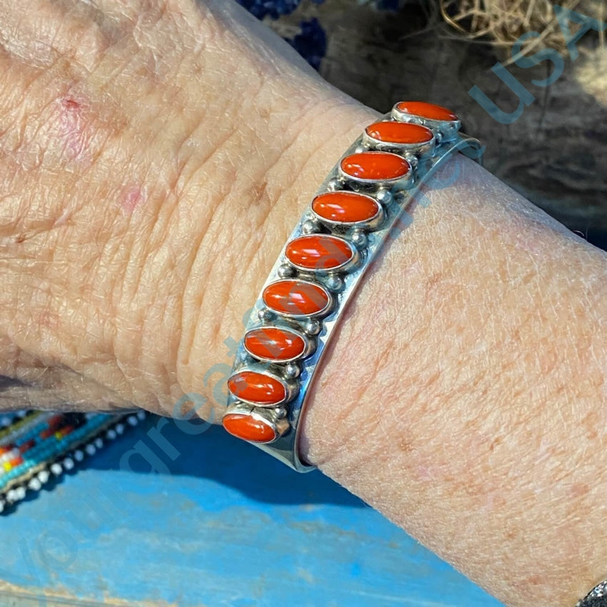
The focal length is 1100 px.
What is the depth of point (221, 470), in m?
0.227
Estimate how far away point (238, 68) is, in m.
0.178
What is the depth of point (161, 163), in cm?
17.1
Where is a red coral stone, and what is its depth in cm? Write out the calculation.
Position in the image: (375, 166)
Endpoints: (341, 165), (410, 166)
Apparent size = √((410 − 341)² + (166 − 165)²) = 69 px
Physical size ≈ 1.0 cm
Distance from the camera = focal length × physical size ÷ apparent size = 1100 × 1.0 ÷ 69 = 15.9 cm
